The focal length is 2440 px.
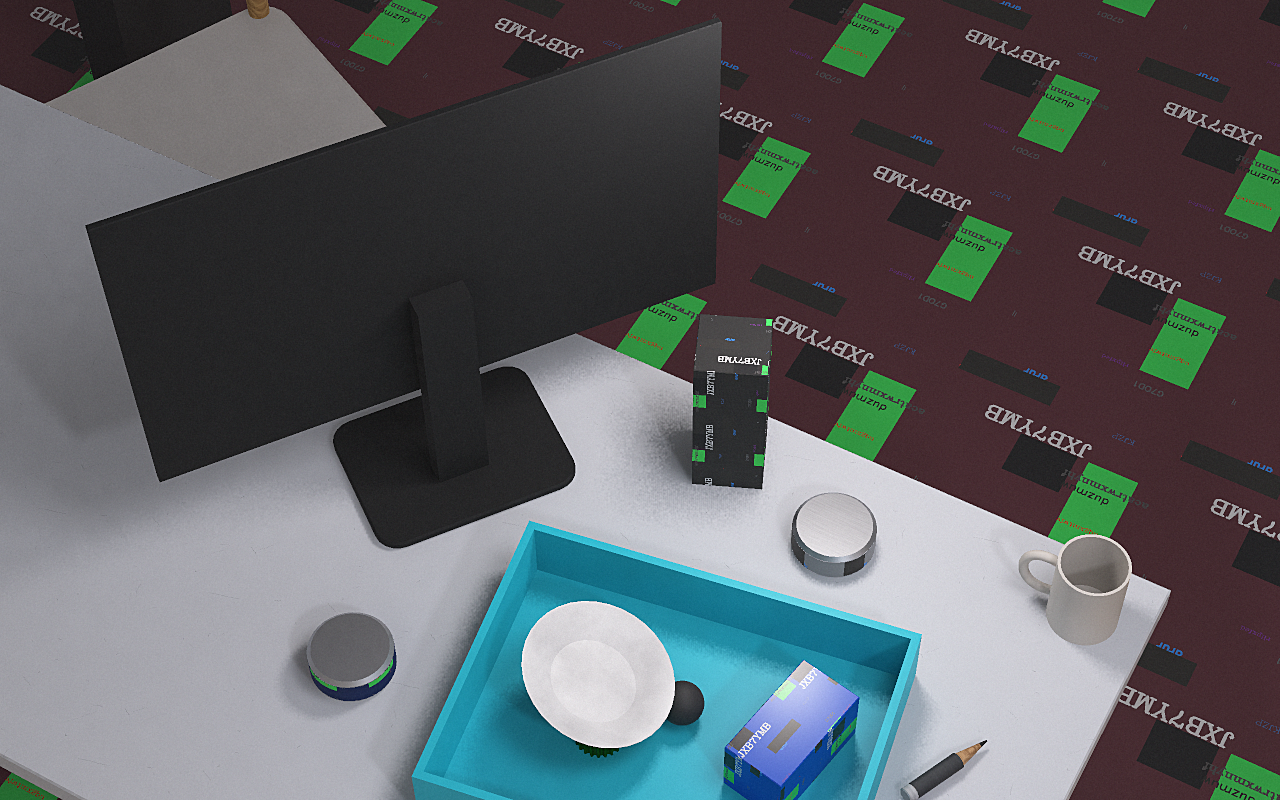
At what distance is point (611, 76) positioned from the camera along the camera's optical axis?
7.216ft

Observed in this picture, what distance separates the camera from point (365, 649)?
2.36m

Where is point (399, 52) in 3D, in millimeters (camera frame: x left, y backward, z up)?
(378, -3827, 546)

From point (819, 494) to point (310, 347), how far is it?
54.0 cm

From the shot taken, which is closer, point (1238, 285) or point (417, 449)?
point (417, 449)

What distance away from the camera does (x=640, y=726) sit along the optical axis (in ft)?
7.51

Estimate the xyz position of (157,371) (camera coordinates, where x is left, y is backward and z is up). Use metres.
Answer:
(0.442, -2.234, 0.026)

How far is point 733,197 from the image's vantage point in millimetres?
3636

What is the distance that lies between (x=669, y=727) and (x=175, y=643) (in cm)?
49.7

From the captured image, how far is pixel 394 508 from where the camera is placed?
249.0 cm

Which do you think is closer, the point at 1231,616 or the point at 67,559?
the point at 67,559

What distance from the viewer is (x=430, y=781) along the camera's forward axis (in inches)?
87.66

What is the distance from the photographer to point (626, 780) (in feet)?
7.57

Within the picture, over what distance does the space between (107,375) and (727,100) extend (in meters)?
1.42

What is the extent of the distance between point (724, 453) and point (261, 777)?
56.0 cm

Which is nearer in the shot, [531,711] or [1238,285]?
[531,711]

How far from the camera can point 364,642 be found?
2364mm
